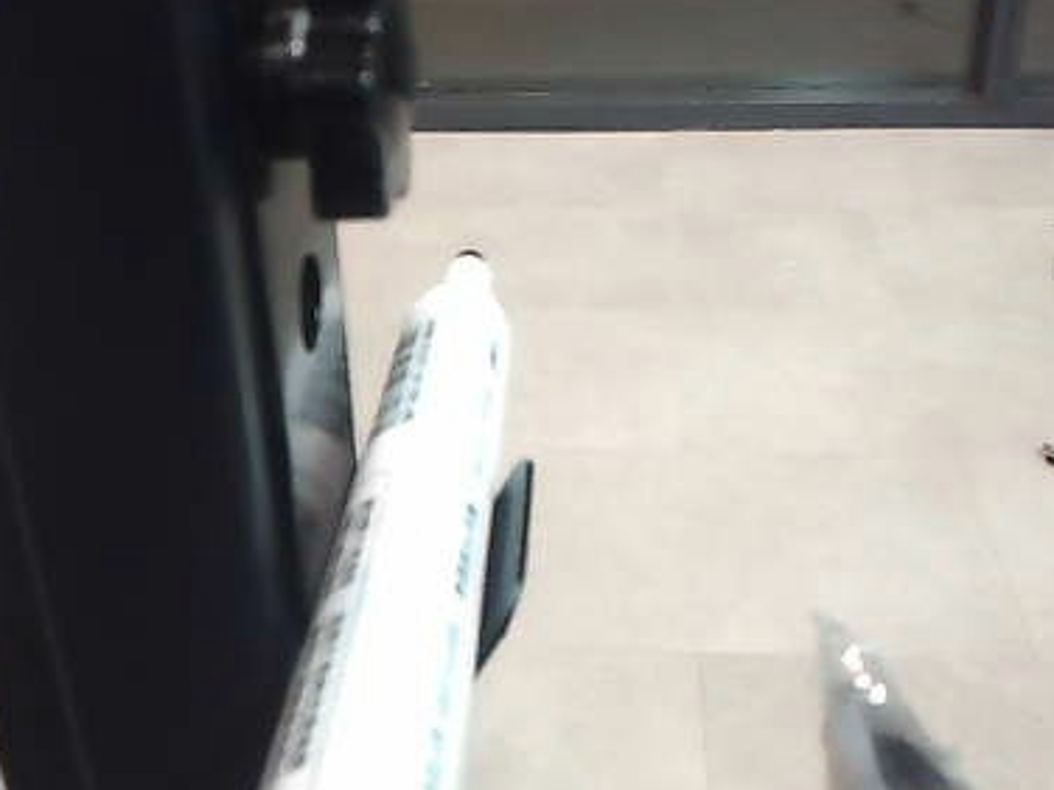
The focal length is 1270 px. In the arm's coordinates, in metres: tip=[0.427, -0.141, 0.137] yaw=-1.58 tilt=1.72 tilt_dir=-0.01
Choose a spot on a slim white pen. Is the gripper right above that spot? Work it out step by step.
Slim white pen: pixel (391, 620)
Going straight down, the gripper lands at: (359, 737)
Error right in the picture ≈ 0.001 m
Error up in the picture ≈ 0.013 m
Picture right, in the arm's axes = (cos(yaw), sin(yaw)) = (cos(-1.58), sin(-1.58)) = (-0.009, -1.000)
Picture up, in the arm's axes = (-sin(yaw), cos(yaw)) = (1.000, -0.009)
Move = error right × picture right + error up × picture up = 0.001 × (-0.009, -1.000) + 0.013 × (1.000, -0.009) = (0.013, -0.001) m
Goal = tip + move = (0.427, -0.141) + (0.013, -0.001) = (0.440, -0.142) m
Length of the move = √(0.013² + (-0.001)²) = 0.013 m
Lined up (within 0.02 m)? 0.013 < 0.02, so yes
